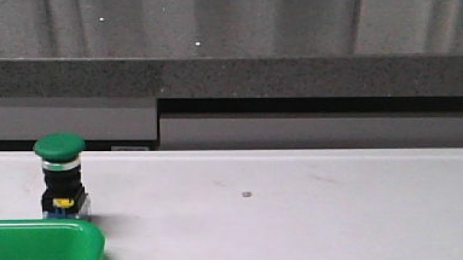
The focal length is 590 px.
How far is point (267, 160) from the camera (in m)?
0.58
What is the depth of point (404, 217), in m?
0.49
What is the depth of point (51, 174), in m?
0.44
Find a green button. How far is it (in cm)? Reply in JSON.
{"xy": [59, 148], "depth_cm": 43.7}
